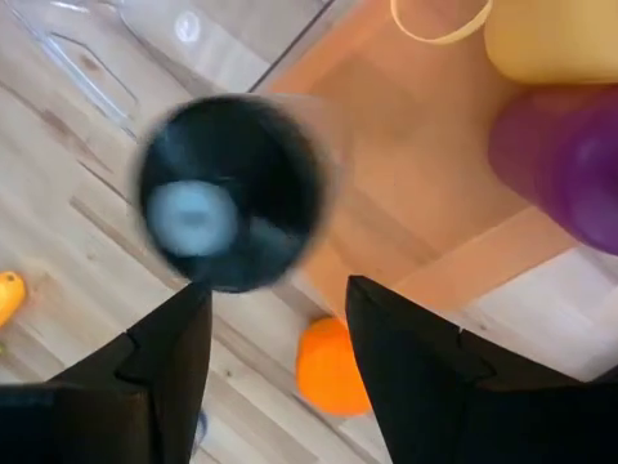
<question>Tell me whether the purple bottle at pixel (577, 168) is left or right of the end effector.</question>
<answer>For the purple bottle at pixel (577, 168), it's right.</answer>
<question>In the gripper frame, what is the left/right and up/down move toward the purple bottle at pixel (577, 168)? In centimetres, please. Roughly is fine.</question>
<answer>You'd move 12 cm right and 2 cm up.</answer>
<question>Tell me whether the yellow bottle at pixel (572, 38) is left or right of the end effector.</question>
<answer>For the yellow bottle at pixel (572, 38), it's right.</answer>
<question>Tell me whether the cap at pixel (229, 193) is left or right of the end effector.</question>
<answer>For the cap at pixel (229, 193), it's left.</answer>
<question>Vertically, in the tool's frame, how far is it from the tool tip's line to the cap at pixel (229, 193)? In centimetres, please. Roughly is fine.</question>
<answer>Nudge it 2 cm up.</answer>
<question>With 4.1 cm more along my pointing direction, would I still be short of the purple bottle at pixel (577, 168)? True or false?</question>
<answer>True.</answer>
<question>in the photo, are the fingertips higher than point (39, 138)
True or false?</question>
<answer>False.</answer>
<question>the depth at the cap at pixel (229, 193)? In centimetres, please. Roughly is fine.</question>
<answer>About 12 cm.</answer>
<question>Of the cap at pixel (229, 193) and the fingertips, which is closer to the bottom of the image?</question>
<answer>The fingertips are nearer the bottom of the image than the cap at pixel (229, 193).</answer>
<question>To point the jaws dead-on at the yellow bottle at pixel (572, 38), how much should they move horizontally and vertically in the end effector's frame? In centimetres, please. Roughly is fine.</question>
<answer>It's 12 cm right and 7 cm up in the gripper's frame.</answer>
